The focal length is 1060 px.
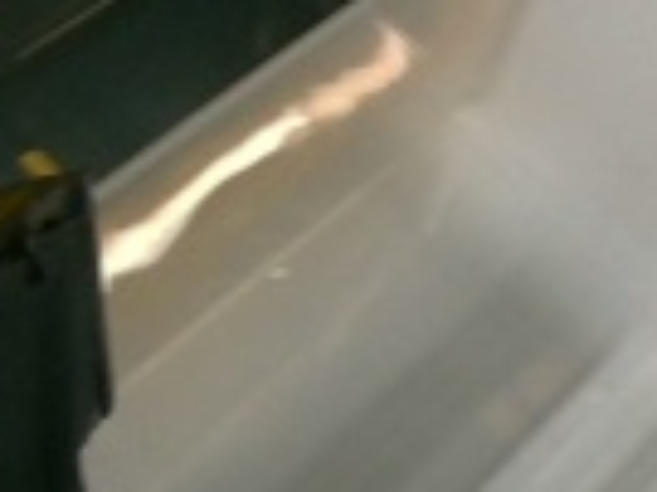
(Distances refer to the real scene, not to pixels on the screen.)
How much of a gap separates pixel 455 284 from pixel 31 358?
0.514 ft

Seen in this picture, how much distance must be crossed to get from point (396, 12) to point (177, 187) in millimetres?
40

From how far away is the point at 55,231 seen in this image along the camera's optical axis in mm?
85

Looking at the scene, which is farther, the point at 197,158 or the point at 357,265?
the point at 357,265

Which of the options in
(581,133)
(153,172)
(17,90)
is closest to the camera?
(153,172)

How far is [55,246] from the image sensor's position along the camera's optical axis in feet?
0.28

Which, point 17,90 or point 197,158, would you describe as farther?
point 17,90

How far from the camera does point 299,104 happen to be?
158 mm

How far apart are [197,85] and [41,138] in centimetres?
3.3

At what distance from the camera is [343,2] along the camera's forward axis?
0.759 feet

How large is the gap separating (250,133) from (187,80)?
84 millimetres

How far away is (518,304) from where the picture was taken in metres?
0.23

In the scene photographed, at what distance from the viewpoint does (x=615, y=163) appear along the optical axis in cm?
19.5

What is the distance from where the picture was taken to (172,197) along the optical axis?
0.15m

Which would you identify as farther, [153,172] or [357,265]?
[357,265]

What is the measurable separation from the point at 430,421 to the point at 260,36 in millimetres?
90

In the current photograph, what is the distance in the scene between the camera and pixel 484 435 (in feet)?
0.72

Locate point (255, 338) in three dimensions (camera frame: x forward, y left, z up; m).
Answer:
(0.225, 0.014, -0.019)

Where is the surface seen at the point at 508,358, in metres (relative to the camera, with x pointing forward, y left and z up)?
(0.225, -0.039, -0.024)

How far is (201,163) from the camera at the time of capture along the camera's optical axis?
0.14m

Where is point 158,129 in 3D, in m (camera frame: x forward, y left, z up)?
(0.226, 0.034, 0.024)

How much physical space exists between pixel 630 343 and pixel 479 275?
37mm

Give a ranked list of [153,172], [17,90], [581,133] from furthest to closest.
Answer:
[17,90] → [581,133] → [153,172]
